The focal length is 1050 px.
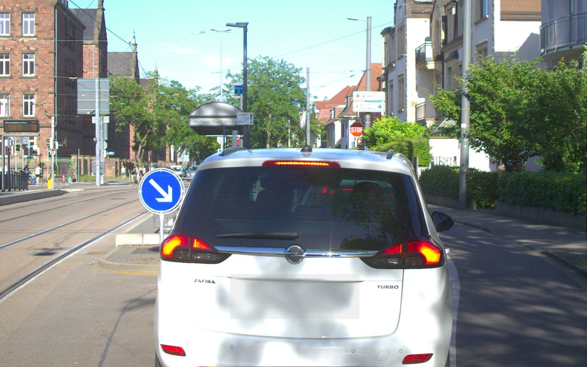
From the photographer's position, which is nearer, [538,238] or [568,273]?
[568,273]

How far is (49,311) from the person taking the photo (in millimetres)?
11015

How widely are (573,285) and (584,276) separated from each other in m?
1.41

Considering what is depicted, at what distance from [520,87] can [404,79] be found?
3864 cm

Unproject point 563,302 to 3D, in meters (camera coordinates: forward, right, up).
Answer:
(12.30, 3.20, -1.43)

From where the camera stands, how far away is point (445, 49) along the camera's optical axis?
65.9 m

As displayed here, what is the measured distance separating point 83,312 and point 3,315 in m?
0.79

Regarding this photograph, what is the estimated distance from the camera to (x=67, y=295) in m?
12.2

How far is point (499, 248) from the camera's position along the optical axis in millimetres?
20129

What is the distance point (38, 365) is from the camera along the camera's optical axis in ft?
26.2

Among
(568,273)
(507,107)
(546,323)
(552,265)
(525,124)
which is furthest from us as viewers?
(507,107)

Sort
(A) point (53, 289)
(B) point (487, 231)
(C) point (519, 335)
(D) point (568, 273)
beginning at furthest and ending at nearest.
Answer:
(B) point (487, 231) > (D) point (568, 273) > (A) point (53, 289) > (C) point (519, 335)

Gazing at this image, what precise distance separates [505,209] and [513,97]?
4839 mm

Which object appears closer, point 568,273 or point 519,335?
point 519,335

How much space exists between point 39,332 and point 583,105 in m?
20.7

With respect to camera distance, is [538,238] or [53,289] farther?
[538,238]

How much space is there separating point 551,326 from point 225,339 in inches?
222

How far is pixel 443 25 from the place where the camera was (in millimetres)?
66358

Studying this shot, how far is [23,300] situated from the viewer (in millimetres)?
11737

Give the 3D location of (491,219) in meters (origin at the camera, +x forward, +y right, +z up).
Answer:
(29.07, 5.54, -1.09)

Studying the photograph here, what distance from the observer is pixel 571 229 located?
24.3 meters

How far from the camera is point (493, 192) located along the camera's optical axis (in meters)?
34.1

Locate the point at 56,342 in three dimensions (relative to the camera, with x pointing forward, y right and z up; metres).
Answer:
(9.03, -2.03, -1.40)
